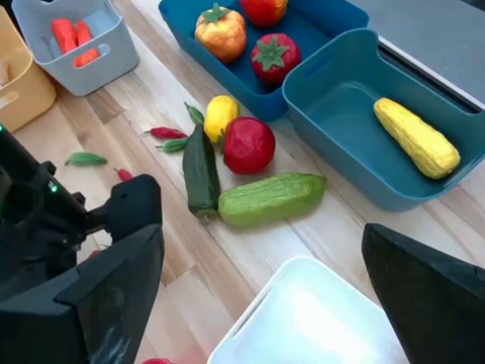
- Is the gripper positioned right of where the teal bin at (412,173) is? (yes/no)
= No
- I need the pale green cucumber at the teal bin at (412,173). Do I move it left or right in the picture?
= right
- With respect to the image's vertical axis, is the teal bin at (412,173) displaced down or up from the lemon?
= down
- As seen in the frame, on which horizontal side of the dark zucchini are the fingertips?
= right
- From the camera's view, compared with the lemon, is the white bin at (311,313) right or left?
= right
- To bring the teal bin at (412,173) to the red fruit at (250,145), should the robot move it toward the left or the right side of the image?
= left
